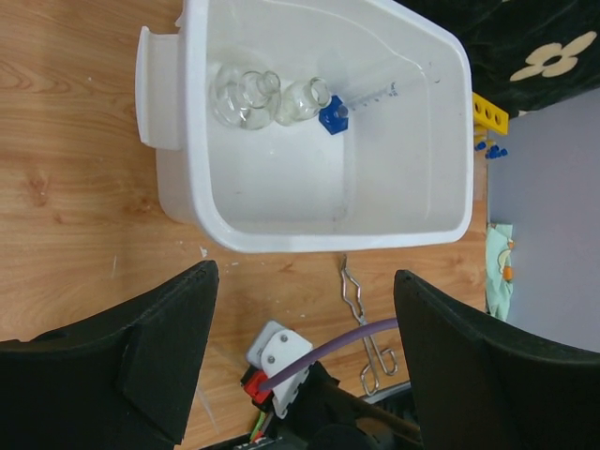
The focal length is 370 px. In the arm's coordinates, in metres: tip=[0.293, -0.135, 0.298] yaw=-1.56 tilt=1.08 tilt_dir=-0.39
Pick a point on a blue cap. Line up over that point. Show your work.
Blue cap: at (332, 116)
Going straight down, the gripper lands at: (146, 260)
Gap right in the picture ≈ 0.230 m
Gap up in the picture ≈ 0.205 m
Picture right, in the arm's axes = (cos(yaw), sin(yaw)) = (cos(-1.56), sin(-1.56)) = (0.011, -1.000)
Picture up, in the arm's axes = (-sin(yaw), cos(yaw)) = (1.000, 0.011)
Move = gap right × picture right + gap up × picture up = 0.230 × (0.011, -1.000) + 0.205 × (1.000, 0.011) = (0.208, -0.228) m
New position = tip + move = (0.293, -0.135) + (0.208, -0.228) = (0.501, -0.363) m
Distance to move = √(0.208² + (-0.228)²) = 0.309 m
Lined up before moving (within 0.02 m)? 0.309 ≥ 0.02, so no
